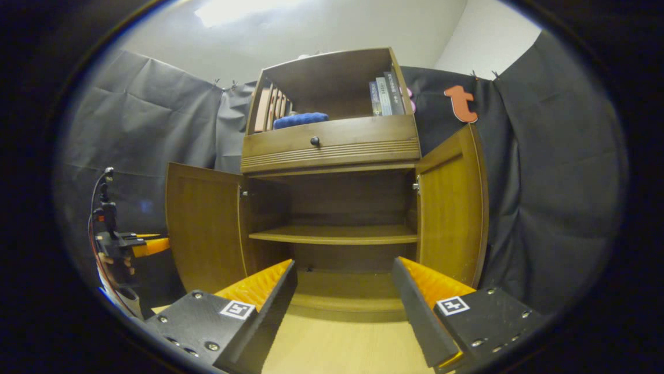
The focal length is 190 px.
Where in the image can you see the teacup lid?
Not in frame.
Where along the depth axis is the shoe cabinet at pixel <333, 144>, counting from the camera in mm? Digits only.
501
